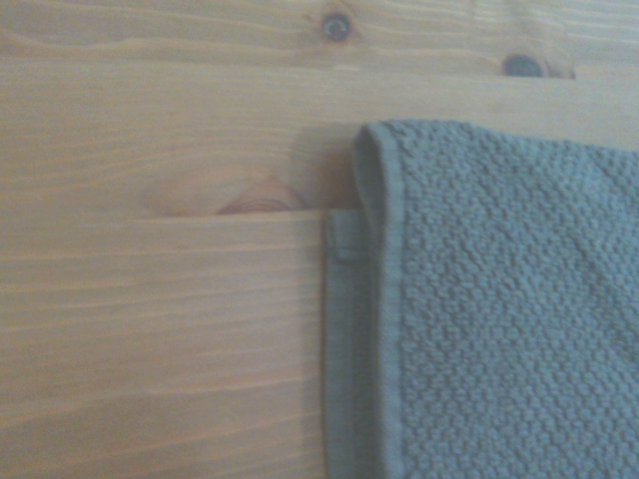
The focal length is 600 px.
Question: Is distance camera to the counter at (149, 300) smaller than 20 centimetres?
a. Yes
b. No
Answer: a.

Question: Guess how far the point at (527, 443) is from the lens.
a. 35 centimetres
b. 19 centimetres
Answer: b.

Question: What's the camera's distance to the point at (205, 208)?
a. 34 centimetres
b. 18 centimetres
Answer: b.

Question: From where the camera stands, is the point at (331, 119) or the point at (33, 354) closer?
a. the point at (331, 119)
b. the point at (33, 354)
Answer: b.

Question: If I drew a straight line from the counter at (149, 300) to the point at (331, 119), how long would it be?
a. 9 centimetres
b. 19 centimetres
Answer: a.

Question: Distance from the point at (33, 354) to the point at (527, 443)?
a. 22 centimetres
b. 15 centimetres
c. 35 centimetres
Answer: b.

